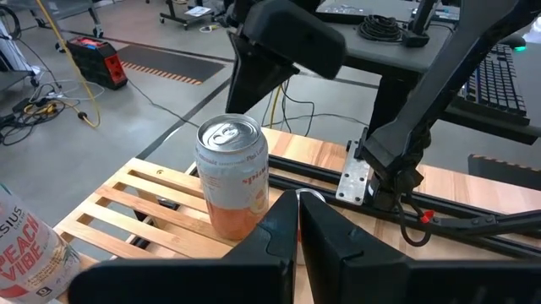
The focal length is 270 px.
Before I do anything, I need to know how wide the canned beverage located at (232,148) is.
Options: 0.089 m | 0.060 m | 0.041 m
0.060 m
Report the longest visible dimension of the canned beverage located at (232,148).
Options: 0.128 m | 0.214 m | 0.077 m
0.128 m
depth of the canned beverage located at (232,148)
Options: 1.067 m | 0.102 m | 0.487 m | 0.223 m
0.223 m
